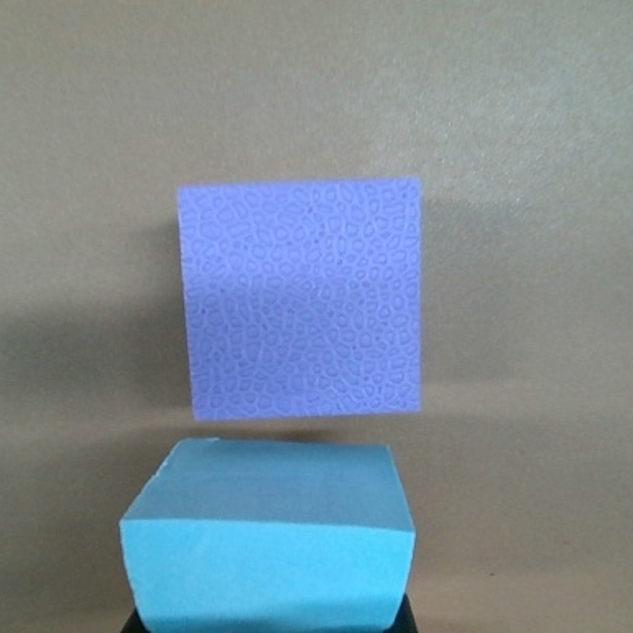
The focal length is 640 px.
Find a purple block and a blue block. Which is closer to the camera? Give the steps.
Purple block: pixel (300, 272), depth ~ 15.9 cm
Blue block: pixel (267, 549), depth ~ 13.5 cm
Depths: 13.5 < 15.9
Answer: blue block
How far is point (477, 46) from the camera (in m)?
0.204
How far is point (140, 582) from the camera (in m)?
0.136
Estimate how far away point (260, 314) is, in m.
0.161
